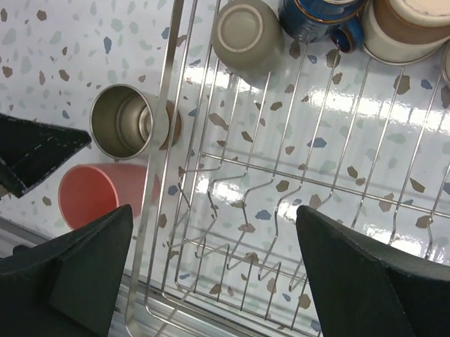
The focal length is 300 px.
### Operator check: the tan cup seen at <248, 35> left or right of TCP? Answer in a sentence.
To center on the tan cup seen at <248, 35>, the arm must translate right.

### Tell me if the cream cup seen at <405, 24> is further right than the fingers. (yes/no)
Yes

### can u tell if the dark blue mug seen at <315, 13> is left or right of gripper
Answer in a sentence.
Aligning the TCP with the dark blue mug seen at <315, 13> requires a shift to the right.

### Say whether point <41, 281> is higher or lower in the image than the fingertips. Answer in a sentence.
In the image, point <41, 281> appears lower than the fingertips.

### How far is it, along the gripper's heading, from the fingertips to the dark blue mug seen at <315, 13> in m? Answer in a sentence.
For the fingertips to be even with the dark blue mug seen at <315, 13>, the arm must advance 0.154 meters.

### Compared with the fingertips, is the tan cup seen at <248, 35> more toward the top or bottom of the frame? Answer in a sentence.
The tan cup seen at <248, 35> is nearer the top of the frame than the fingertips.

